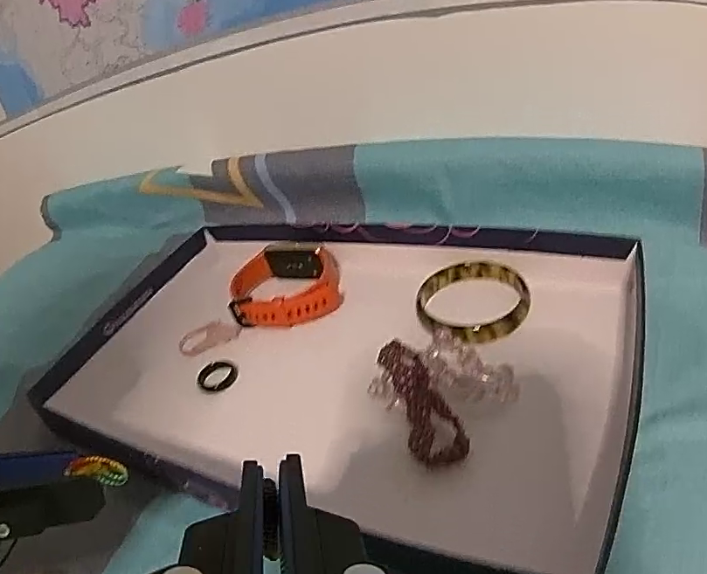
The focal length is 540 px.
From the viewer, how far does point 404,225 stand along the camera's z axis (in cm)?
31.5

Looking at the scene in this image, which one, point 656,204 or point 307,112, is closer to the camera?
point 656,204

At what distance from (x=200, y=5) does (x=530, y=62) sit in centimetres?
25.9

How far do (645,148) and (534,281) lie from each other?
13.2 cm

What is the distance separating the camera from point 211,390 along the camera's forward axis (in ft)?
0.898

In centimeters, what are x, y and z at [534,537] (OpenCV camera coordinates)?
(6.8, 8.7, 17.0)

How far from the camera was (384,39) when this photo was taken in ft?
1.159

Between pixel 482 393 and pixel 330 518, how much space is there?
5.52 inches

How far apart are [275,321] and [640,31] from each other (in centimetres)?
29.4

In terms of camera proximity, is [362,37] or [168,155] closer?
[362,37]

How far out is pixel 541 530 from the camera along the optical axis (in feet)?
0.564

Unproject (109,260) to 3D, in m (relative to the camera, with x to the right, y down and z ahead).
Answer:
(-0.225, -0.028, 0.462)

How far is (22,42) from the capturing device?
47.6 centimetres

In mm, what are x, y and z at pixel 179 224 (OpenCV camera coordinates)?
(-169, -64, 507)

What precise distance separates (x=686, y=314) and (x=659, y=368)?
4.3 centimetres

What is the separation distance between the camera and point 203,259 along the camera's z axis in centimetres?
37.9

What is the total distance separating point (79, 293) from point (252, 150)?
0.649 feet

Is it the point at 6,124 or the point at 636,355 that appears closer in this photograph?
the point at 636,355

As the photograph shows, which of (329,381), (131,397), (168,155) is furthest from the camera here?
(168,155)

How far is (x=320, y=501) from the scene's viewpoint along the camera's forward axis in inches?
8.05

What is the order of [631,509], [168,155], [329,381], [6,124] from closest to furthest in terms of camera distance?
[631,509] → [329,381] → [168,155] → [6,124]

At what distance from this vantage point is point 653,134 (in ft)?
1.007

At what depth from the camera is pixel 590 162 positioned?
0.325 metres
